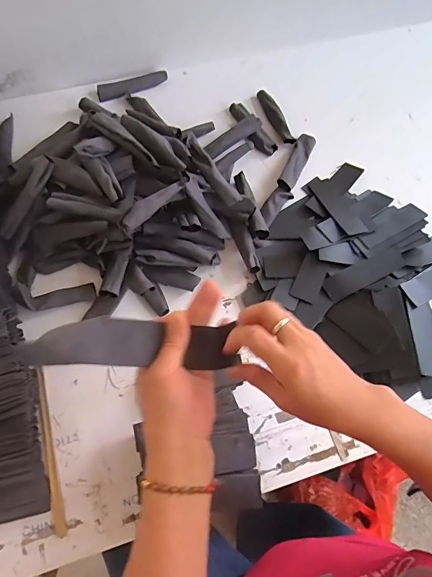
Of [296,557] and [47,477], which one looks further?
[47,477]

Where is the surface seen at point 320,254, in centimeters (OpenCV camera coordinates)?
(19.0, -6.2, 71.4)

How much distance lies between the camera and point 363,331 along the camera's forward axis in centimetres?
67.5

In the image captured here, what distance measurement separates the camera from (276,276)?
2.317ft

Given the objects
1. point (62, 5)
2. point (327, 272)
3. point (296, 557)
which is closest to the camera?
point (296, 557)

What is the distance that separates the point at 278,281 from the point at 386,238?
8.47 inches

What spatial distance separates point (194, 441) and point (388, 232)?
0.561m

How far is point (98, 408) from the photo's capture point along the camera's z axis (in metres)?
0.629

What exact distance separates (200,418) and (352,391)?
0.137m

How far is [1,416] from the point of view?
0.557 metres

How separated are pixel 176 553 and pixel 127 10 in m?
0.953

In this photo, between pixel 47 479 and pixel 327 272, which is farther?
pixel 327 272

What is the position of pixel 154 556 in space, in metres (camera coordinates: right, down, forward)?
(-0.049, 0.213, 0.315)

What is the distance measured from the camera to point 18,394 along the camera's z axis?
1.838ft

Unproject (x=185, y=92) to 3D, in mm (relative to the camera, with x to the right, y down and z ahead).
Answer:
(-70, -450, 907)

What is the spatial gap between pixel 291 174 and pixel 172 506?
0.632 meters

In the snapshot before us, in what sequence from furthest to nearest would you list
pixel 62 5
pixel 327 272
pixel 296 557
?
pixel 62 5, pixel 327 272, pixel 296 557

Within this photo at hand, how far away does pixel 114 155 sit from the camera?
65.9 centimetres

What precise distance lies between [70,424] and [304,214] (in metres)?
0.566

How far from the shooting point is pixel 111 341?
350 millimetres

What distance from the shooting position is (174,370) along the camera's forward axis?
0.355 m

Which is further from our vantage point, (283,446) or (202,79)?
(202,79)

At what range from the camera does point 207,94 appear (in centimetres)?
90.3
